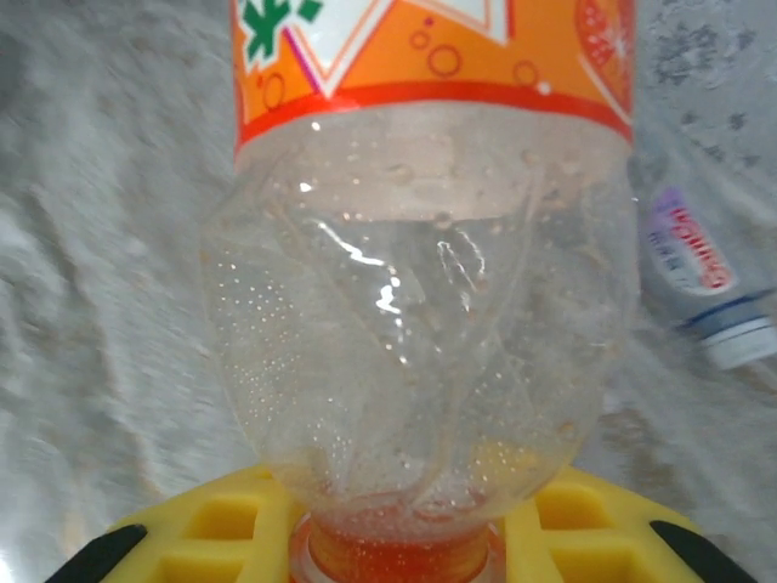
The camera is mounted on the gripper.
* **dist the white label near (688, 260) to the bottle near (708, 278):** 1.3 cm
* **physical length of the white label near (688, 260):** 5.6 cm
